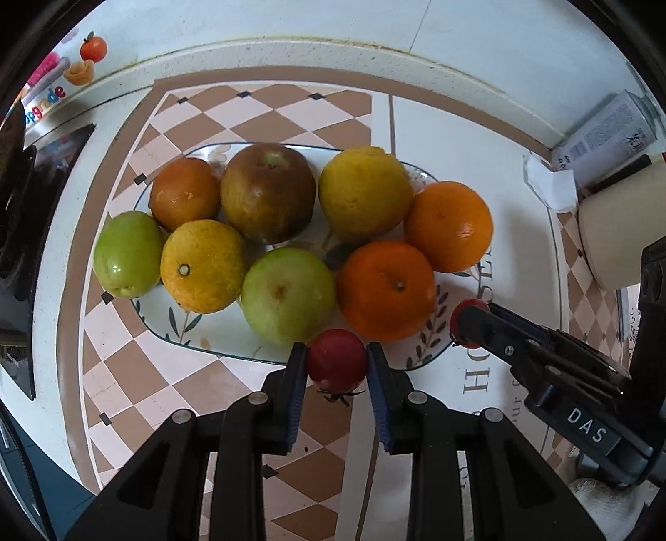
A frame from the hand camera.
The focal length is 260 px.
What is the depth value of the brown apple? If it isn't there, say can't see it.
5.3 inches.
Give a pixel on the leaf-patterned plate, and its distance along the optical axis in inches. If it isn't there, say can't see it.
(217,346), 5.9 inches
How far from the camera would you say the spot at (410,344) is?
Approximately 6.8 inches.
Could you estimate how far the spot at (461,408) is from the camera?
Maybe 7.4 inches.
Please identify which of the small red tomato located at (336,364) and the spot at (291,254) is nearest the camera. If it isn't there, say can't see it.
It's the small red tomato located at (336,364).
